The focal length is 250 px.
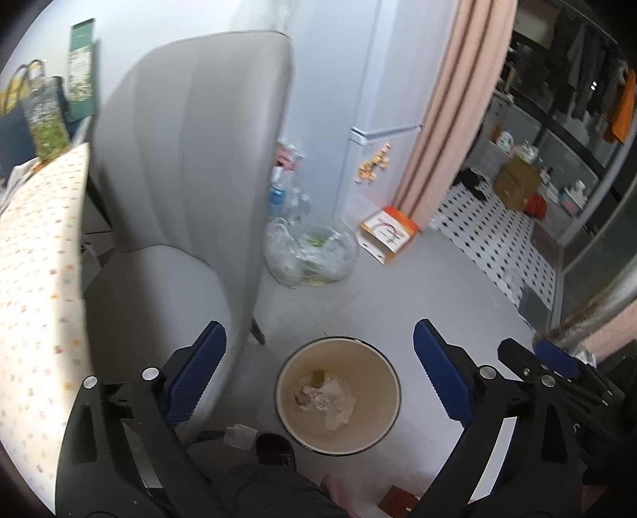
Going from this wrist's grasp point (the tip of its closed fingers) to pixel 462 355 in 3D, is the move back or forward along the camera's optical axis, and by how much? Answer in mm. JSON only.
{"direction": "back", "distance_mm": 53}

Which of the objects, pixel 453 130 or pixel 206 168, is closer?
pixel 206 168

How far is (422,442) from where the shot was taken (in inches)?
25.66

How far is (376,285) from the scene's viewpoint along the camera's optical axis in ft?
3.493

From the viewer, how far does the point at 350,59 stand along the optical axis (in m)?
0.560

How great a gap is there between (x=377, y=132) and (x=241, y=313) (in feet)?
2.276

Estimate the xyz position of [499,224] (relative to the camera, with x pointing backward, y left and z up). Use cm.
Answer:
(-158.3, -147.4, 25.0)

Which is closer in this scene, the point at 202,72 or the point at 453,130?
the point at 202,72

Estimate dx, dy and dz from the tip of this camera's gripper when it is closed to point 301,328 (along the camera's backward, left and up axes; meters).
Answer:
(-0.769, 0.062, -0.244)

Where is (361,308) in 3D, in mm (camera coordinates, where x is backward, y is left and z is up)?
(-987, -180, -218)

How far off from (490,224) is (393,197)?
39.06 inches

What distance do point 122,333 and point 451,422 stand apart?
1.114 meters

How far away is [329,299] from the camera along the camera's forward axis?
3.255ft

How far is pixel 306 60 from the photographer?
662mm

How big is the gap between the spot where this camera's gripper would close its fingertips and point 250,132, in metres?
0.215

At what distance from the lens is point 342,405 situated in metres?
0.583

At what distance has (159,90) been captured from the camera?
0.308 m

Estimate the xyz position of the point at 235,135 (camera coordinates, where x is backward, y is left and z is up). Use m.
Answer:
(-0.259, 0.099, 0.144)

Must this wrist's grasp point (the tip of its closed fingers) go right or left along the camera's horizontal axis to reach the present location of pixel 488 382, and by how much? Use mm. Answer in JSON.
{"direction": "right", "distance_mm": 58}

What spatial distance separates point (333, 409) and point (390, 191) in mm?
993

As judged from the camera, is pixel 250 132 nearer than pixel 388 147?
Yes

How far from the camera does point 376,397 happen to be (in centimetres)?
49.7

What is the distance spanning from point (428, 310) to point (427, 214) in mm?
492

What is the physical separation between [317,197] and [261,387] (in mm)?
781

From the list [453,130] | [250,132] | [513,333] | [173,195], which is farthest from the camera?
[513,333]

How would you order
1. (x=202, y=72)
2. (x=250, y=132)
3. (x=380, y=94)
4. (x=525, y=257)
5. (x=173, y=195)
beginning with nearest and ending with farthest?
(x=250, y=132)
(x=202, y=72)
(x=173, y=195)
(x=380, y=94)
(x=525, y=257)

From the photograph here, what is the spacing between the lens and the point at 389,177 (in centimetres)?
104.1
